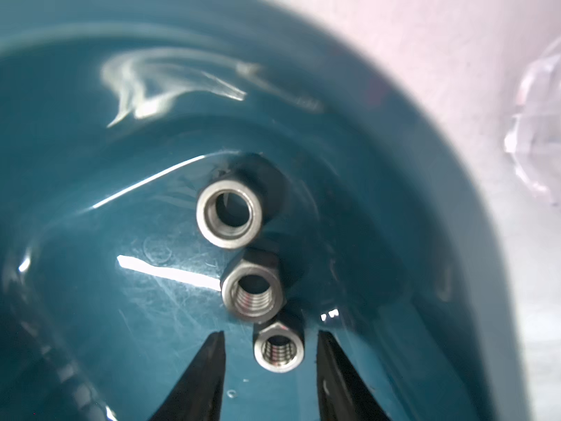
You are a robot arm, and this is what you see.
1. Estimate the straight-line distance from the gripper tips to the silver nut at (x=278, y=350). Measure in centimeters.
0.4
